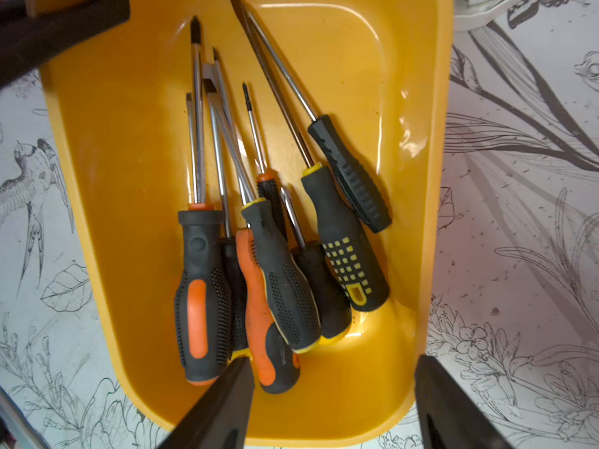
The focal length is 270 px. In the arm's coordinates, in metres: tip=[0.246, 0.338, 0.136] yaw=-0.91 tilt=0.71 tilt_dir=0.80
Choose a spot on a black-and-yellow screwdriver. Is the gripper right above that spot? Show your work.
Black-and-yellow screwdriver: at (341, 231)
Going straight down, the gripper lands at: (350, 334)
Offset right in the picture ≈ -0.002 m
Offset up in the picture ≈ 0.056 m
Picture right, in the arm's axes = (cos(yaw), sin(yaw)) = (cos(-0.91), sin(-0.91)) = (0.614, -0.790)
Picture up, in the arm's axes = (-sin(yaw), cos(yaw)) = (0.790, 0.614)
Move = offset right × picture right + offset up × picture up = -0.002 × (0.614, -0.790) + 0.056 × (0.790, 0.614) = (0.043, 0.036) m
Target = tip + move = (0.246, 0.338) + (0.043, 0.036) = (0.289, 0.374) m
Length of the move = √(0.043² + 0.036²) = 0.056 m
Lined up (within 0.02 m)? 0.056 ≥ 0.02, so no
